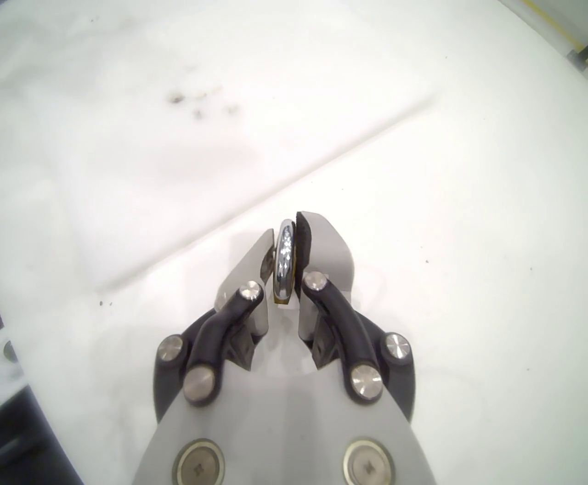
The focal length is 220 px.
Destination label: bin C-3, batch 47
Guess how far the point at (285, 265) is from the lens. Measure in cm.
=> 8.6 cm
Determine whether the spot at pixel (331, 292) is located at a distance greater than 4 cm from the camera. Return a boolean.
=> true
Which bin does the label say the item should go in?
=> The label says it should go in bin C-3.
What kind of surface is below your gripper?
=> It's a plain white surface with a few small dark specks on it.
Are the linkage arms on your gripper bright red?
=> No, they're black.
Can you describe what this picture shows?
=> My gripper is holding a small, shiny metallic object between its fingers above a white surface.
